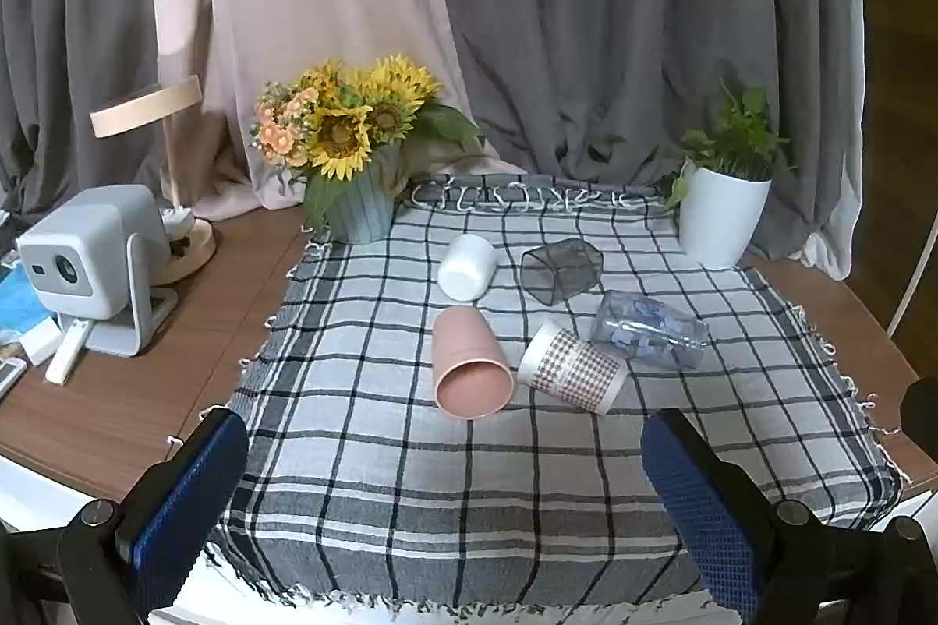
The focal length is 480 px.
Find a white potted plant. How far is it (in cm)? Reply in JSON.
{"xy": [720, 192], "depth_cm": 58.6}
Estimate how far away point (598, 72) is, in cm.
69.3
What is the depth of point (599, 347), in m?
0.51
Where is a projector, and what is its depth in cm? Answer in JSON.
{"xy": [88, 262], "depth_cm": 42.4}
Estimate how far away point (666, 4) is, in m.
0.60
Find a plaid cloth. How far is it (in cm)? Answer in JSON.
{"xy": [365, 490], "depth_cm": 37.9}
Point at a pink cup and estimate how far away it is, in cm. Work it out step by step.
Position in the image: (473, 381)
Edge pixels: (471, 306), (474, 419)
Span in the image = √((474 − 471)² + (419 − 306)²) = 113 px
Physical span ≈ 11.5 cm
Distance = focal length × physical span / span in the image = 480 × 11.5 / 113 = 48.8 cm
